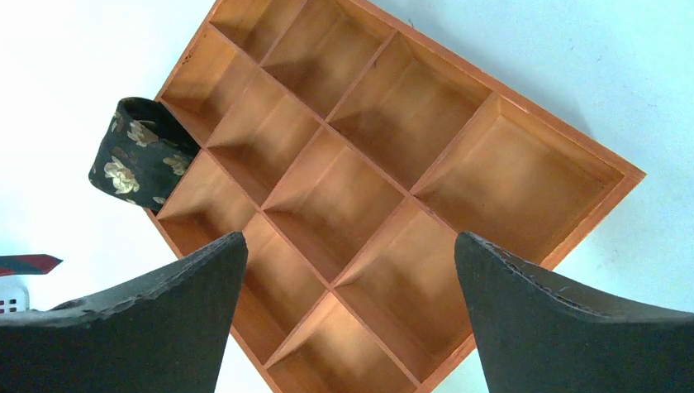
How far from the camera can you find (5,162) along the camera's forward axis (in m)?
0.548

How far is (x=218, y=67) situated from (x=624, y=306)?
0.384 meters

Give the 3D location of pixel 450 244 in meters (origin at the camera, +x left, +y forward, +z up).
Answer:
(-0.076, 0.261, -0.035)

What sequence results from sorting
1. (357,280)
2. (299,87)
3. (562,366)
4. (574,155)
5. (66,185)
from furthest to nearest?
(66,185), (299,87), (357,280), (574,155), (562,366)

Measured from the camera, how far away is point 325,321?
296mm

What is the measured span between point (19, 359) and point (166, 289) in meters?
0.037

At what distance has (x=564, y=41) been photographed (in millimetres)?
244

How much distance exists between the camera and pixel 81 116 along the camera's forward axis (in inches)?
18.81

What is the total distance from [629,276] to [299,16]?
0.994 ft

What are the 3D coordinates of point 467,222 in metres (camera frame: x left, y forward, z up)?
(-0.087, 0.257, -0.019)

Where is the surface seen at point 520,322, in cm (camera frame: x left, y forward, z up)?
(-4.5, 9.1, -3.3)

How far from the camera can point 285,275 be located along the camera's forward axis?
0.316 metres

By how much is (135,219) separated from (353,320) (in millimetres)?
289

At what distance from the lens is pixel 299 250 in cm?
26.2

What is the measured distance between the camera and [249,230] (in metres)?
0.290

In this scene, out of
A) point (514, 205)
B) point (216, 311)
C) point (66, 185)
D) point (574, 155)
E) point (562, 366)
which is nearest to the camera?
point (562, 366)

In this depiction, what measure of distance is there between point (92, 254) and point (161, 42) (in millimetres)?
271

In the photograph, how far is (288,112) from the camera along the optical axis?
0.335 meters

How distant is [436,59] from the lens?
0.243 meters

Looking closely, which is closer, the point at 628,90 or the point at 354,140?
the point at 628,90

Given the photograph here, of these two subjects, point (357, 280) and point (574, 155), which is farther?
point (357, 280)

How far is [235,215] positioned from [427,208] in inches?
7.87

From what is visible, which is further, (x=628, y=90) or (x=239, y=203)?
(x=239, y=203)
